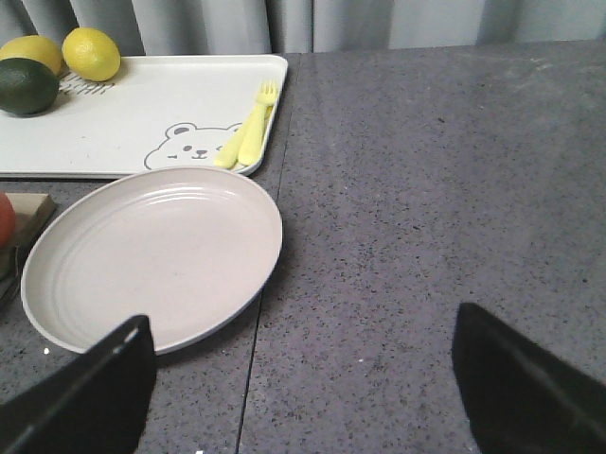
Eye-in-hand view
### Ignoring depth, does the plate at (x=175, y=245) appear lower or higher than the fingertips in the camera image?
higher

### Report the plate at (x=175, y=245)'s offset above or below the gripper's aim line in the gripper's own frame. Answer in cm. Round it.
9cm down

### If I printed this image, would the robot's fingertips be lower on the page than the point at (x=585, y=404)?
no

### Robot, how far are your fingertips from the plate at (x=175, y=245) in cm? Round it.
30cm

